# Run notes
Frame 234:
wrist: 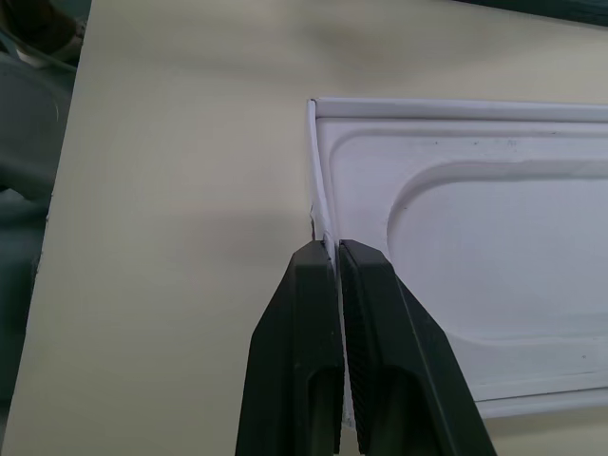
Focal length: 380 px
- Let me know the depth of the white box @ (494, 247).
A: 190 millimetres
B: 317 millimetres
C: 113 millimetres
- C: 113 millimetres
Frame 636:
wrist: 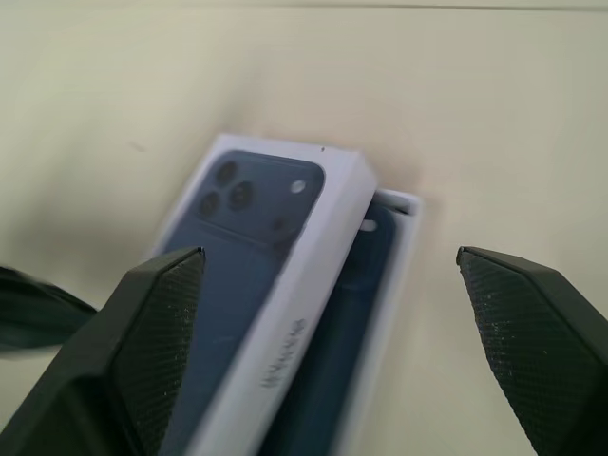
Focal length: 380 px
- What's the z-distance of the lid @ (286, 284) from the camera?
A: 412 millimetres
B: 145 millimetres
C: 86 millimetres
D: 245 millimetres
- B: 145 millimetres
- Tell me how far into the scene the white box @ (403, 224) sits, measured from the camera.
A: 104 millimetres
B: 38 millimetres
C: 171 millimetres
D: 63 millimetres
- C: 171 millimetres
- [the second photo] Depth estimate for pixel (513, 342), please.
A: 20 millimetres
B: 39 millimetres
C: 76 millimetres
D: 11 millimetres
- C: 76 millimetres
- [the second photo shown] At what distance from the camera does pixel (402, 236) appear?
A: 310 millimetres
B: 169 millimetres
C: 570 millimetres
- B: 169 millimetres
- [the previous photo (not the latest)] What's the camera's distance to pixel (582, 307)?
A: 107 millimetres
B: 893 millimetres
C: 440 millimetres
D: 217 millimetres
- A: 107 millimetres
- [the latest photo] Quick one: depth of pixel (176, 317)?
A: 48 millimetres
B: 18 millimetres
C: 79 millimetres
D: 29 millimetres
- C: 79 millimetres
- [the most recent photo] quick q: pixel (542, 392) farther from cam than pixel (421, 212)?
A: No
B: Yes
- A: No
